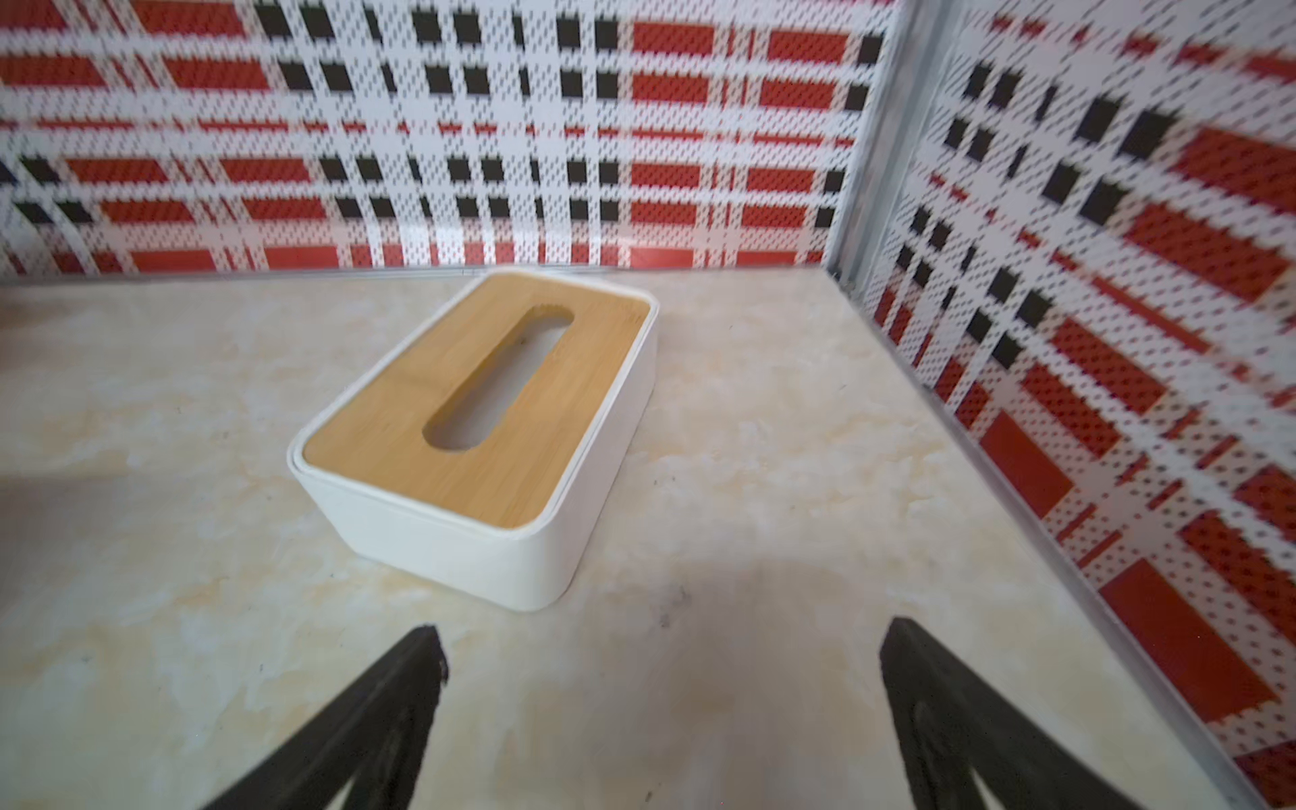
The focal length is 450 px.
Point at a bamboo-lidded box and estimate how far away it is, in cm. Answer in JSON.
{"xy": [456, 465], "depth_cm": 19.1}
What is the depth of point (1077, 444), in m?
0.289
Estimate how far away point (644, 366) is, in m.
0.275
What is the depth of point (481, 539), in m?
0.174
